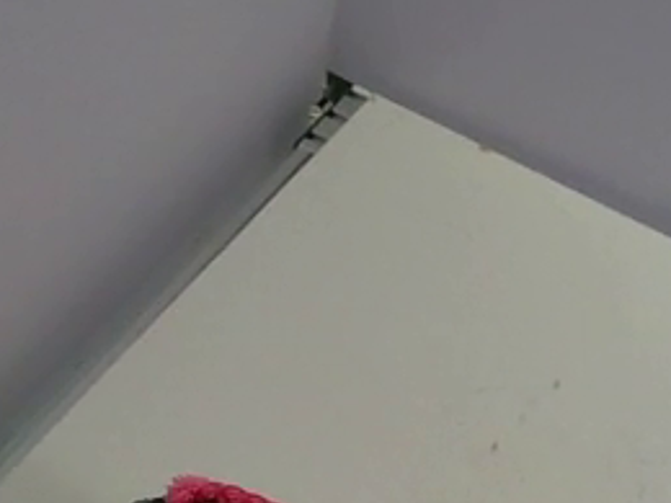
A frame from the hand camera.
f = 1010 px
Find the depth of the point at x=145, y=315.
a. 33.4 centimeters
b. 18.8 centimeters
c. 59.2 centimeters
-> c
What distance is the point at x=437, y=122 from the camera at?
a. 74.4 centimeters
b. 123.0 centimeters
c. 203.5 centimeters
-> a
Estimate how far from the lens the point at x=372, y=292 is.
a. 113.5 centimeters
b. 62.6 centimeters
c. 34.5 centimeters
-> b
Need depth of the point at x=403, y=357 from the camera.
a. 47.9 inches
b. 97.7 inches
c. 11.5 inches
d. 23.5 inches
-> d
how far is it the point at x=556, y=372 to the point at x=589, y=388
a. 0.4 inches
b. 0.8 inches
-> b
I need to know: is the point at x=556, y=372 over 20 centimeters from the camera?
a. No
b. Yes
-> b
